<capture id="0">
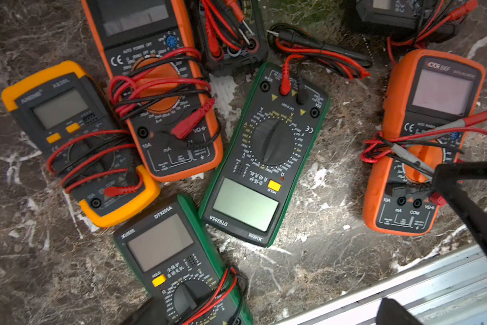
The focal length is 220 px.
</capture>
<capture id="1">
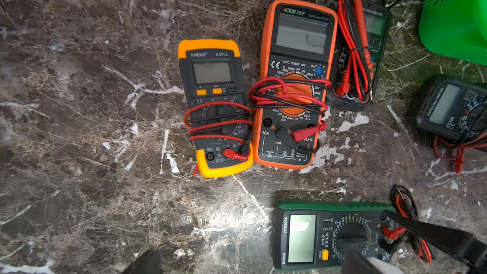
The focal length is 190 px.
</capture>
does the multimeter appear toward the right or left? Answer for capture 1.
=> right
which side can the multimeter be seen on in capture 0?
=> left
